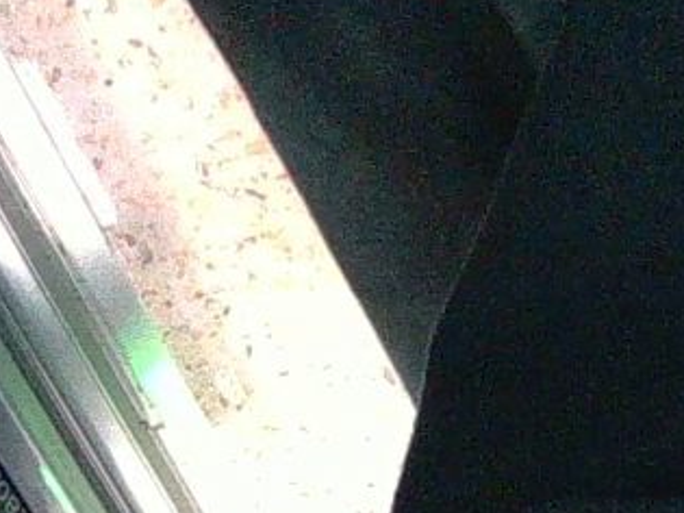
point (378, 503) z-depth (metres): 0.195
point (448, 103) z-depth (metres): 0.157
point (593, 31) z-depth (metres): 0.143
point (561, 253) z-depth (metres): 0.139
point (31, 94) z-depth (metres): 0.173
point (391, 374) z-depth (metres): 0.188
